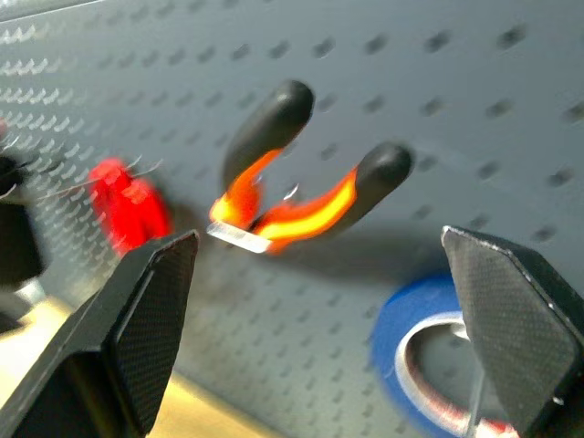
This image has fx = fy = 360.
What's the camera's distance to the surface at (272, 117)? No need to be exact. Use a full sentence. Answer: The distance between the lens and the surface at (272, 117) is 102 millimeters.
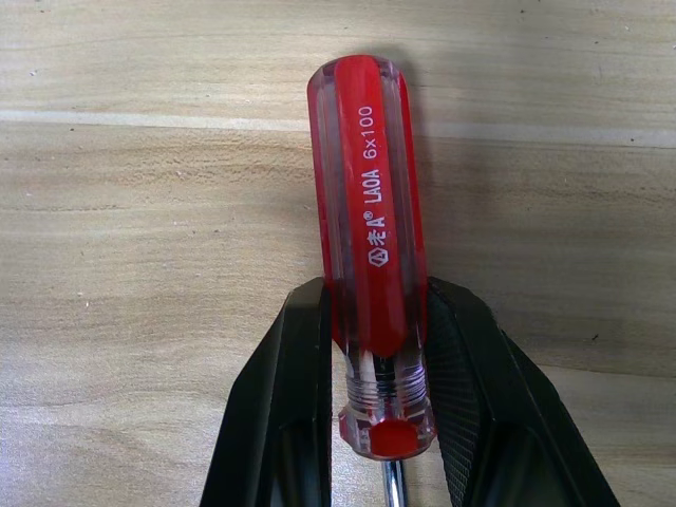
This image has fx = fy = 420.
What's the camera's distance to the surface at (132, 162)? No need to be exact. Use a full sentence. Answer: The distance between the lens and the surface at (132, 162) is 115 millimeters.
